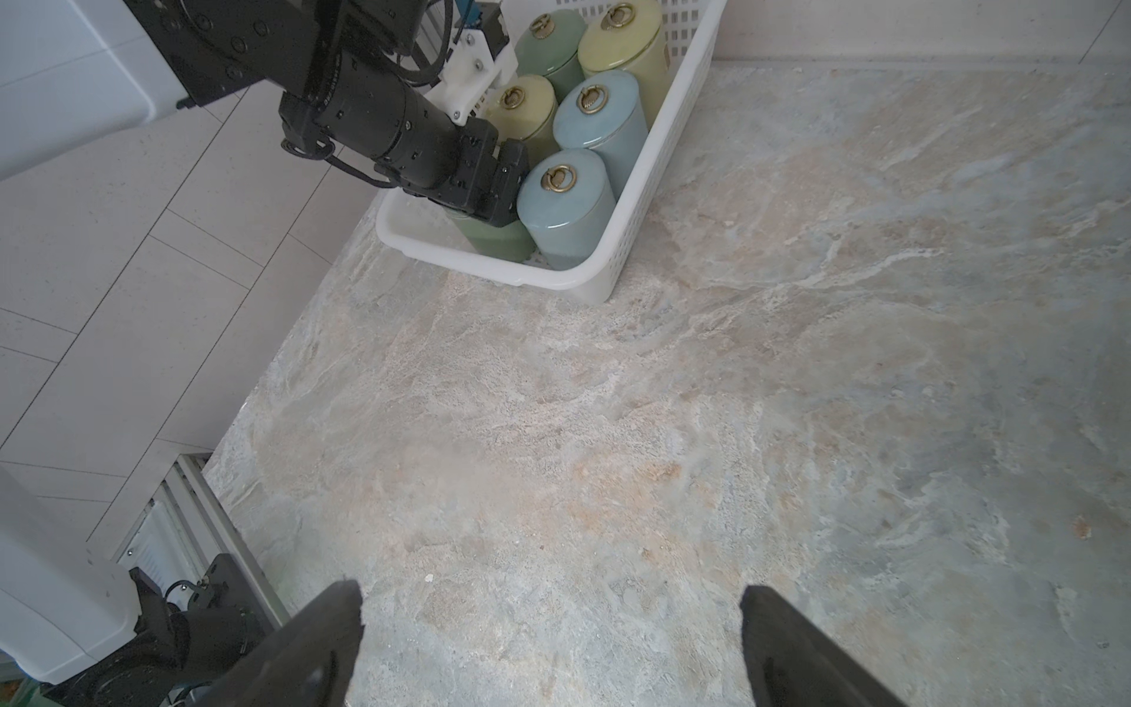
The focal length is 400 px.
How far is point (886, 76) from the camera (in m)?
0.35
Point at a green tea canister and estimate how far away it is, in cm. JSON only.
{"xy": [502, 240], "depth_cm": 40.3}
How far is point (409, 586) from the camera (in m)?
0.38
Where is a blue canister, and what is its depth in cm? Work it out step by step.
Position in the image: (566, 201)
Edge pixels: (529, 232), (609, 182)
Size in pixels = √((609 - 529)² + (232 - 182)²) = 94 px
True size ≈ 7.6 cm
Depth = focal length × true size / size in pixels = 400 × 7.6 / 94 = 32.3 cm
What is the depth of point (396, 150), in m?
0.30
